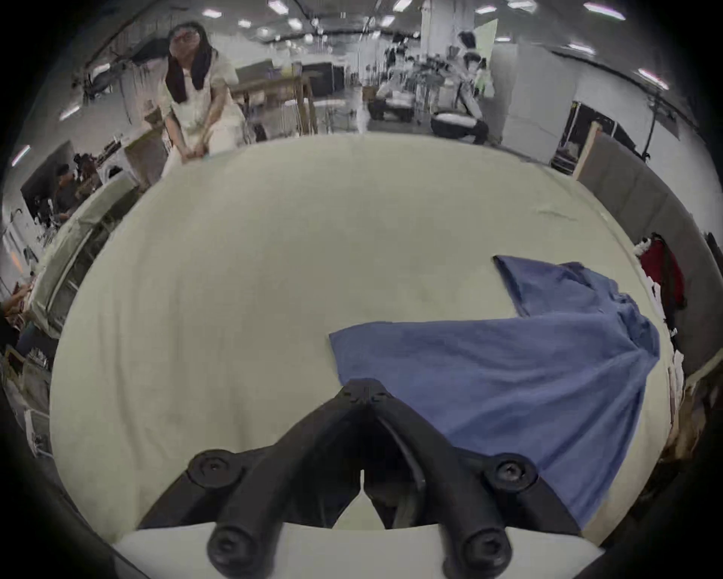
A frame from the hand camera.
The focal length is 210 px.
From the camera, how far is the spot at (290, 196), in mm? From the viewpoint of this photo, the spot at (290, 196) is 336 millimetres away.
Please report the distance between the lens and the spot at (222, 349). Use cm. The spot at (222, 349) sits 17.9 centimetres from the camera.
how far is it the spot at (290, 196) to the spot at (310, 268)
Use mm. Going straight from the spot at (290, 196) to the spot at (310, 268) covers 178 millimetres.
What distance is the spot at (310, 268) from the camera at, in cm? The distance from the camera to the spot at (310, 268) is 24.0 centimetres.
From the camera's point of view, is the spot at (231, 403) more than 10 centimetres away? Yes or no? yes
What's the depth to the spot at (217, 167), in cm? From where the picture was taken, the spot at (217, 167) is about 47.5 centimetres away.
